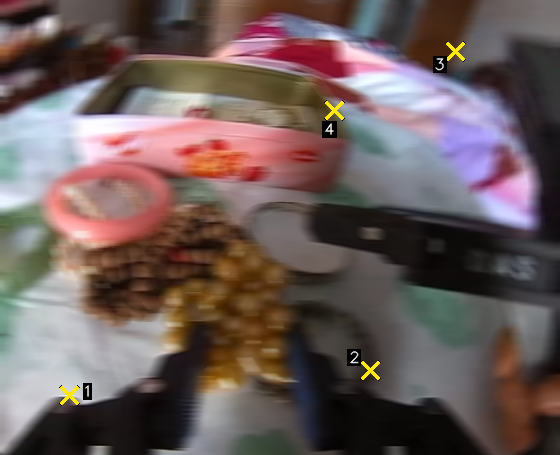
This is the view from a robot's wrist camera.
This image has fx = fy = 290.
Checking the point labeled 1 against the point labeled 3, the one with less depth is the point labeled 1.
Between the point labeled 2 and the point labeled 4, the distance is 7.8 in.
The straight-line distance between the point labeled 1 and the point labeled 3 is 144.8 in.
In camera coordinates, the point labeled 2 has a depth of 5.2 in.
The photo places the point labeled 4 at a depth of 9.2 in.
